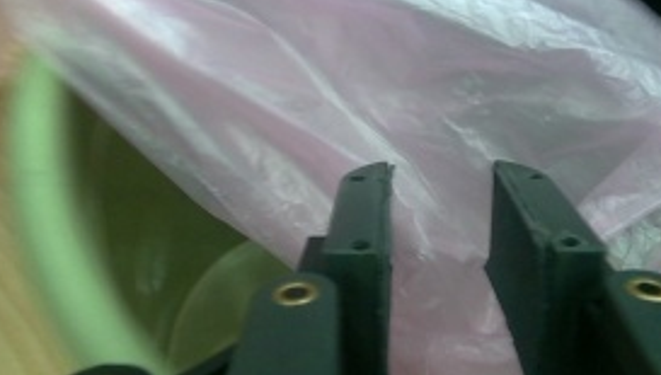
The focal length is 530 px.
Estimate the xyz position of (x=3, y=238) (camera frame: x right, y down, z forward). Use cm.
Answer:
(-16.6, 2.6, 29.3)

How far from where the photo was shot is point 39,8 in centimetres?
12.7

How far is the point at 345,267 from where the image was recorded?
72 mm

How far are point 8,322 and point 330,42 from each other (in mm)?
221

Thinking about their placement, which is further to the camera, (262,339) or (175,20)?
(175,20)

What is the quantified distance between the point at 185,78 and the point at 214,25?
0.02m

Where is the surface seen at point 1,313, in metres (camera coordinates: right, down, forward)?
(-0.154, 0.059, 0.271)

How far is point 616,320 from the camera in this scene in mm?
61

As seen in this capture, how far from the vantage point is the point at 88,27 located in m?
0.12

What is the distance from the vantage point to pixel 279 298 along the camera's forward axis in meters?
0.07

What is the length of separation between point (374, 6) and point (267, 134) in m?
0.05

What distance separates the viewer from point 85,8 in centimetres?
12.3

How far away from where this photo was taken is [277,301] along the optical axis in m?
0.07

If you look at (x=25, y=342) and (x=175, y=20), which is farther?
(x=25, y=342)

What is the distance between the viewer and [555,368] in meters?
0.07

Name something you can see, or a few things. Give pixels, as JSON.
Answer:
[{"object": "bag", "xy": [369, 68]}, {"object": "bucket", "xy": [64, 226]}]

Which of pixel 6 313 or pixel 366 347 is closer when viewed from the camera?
pixel 366 347
